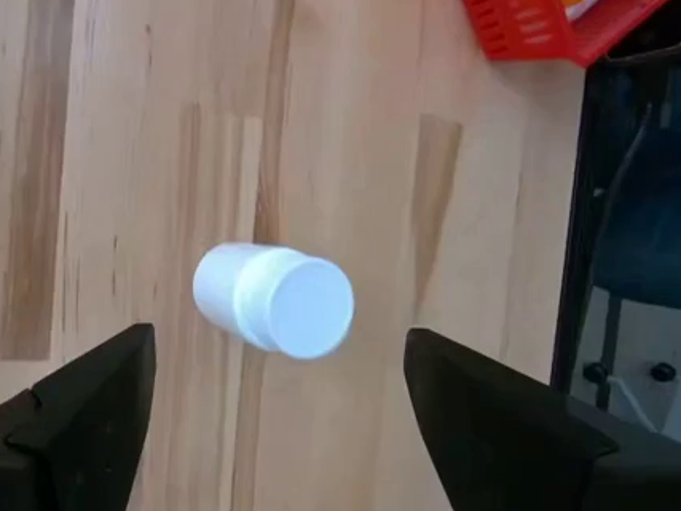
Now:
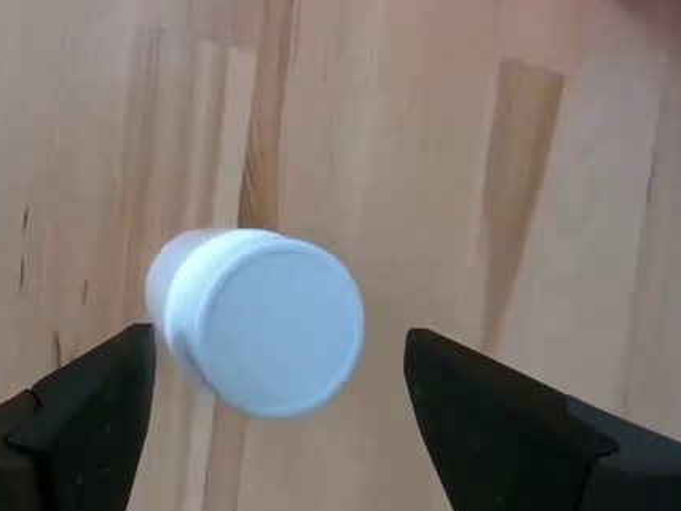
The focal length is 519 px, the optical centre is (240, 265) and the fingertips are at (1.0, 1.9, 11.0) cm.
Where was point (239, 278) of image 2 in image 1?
[285, 286]
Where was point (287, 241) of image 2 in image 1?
[309, 259]
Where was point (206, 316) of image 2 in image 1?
[270, 313]
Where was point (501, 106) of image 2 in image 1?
[421, 147]
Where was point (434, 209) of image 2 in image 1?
[380, 221]
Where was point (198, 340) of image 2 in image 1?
[269, 322]
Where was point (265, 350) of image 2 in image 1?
[301, 326]
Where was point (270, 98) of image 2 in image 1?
[272, 149]
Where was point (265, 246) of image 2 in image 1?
[298, 264]
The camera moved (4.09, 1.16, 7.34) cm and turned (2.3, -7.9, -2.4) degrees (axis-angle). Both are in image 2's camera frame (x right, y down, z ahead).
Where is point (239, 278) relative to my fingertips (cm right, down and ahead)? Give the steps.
Same point in image 1: (285, 286)
Lens distortion: small
Without the rotation = (285, 286) rotated by (-2.3, 7.9, 2.4) degrees = (357, 311)
Shift in x = 357 − 239 = 118 px
Pixels from centre = 357 − 240 = 117 px
Depth = (focal length × move right − pixels from centre × move ahead) ÷ shift = (519 × 4.09 − 117 × 7.34) ÷ 118 = (2122.71 − 858.78) ÷ 118 = 1263.93 ÷ 118 = 10.7 cm
Right of the camera = (x − centre x) × depth ÷ focal length = (239 − 240) × 10.7 ÷ 519 = 0.0 cm
Down from the camera = (y − centre y) × depth ÷ focal length = (278 − 265) × 10.7 ÷ 519 = 0.3 cm
From the fingertips = (right, down, depth) − fingertips = (0.0, 0.3, 10.7) − (1.0, 1.9, 11.0) = (-1.0, -1.6, -0.3) cm
Between the fingers? maybe
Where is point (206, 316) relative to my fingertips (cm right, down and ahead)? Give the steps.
Same point in image 1: (270, 313)
Lens distortion: small
Without the rotation = (270, 313) rotated by (-2.3, 7.9, 2.4) degrees = (341, 338)
Shift in x = 341 − 206 = 135 px
Pixels from centre = 341 − 240 = 101 px
Depth = (focal length × move right − pixels from centre × move ahead) ÷ shift = (519 × 4.09 − 101 × 7.34) ÷ 135 = (2122.71 − 741.34) ÷ 135 = 1381.37 ÷ 135 = 10.2 cm
Right of the camera = (x − centre x) × depth ÷ focal length = (206 − 240) × 10.2 ÷ 519 = -0.7 cm
Down from the camera = (y − centre y) × depth ÷ focal length = (316 − 265) × 10.2 ÷ 519 = 1.0 cm
From the fingertips = (right, down, depth) − fingertips = (-0.7, 1.0, 10.2) − (1.0, 1.9, 11.0) = (-1.7, -0.9, -0.8) cm
Between the fingers? maybe
